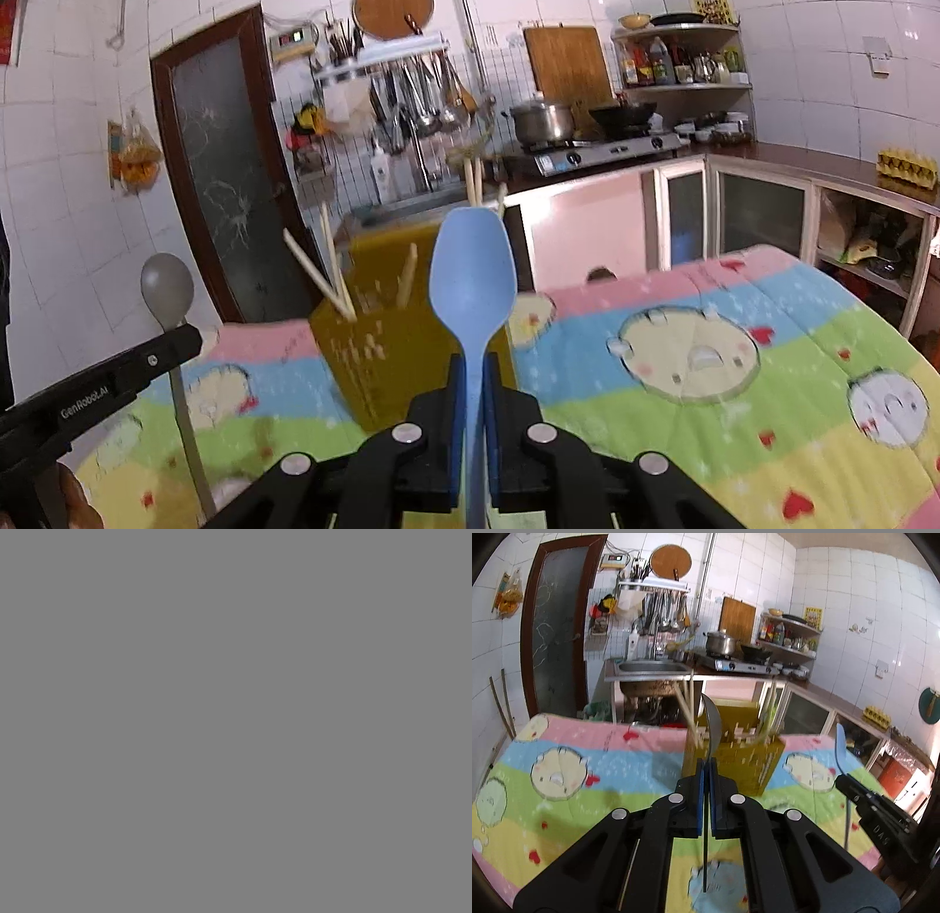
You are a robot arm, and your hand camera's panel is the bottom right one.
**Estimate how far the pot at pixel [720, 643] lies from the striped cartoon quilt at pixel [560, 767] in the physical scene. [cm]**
approx. 128.9 cm

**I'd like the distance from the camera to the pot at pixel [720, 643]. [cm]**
approx. 128.9 cm

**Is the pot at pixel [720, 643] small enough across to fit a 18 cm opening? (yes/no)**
no

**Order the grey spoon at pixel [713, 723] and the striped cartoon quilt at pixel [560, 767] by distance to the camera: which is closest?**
the grey spoon

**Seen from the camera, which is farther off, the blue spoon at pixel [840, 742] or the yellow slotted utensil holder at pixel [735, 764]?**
the yellow slotted utensil holder

